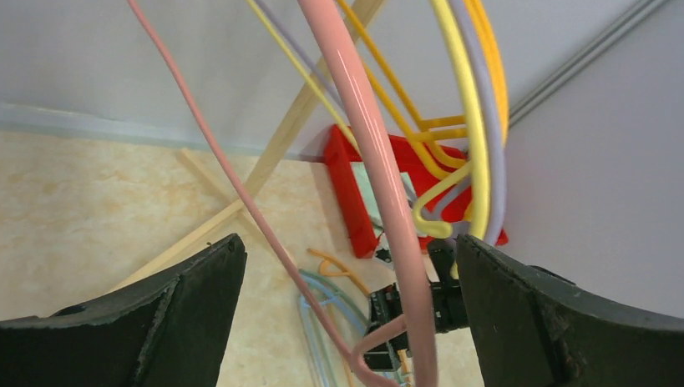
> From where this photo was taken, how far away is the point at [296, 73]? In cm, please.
61.3 cm
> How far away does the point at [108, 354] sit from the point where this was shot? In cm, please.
6.6 cm
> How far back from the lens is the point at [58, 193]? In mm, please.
484 mm
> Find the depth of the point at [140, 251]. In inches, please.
19.6 in
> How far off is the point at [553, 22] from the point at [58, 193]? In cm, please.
87.6 cm
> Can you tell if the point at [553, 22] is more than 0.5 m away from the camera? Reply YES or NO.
YES
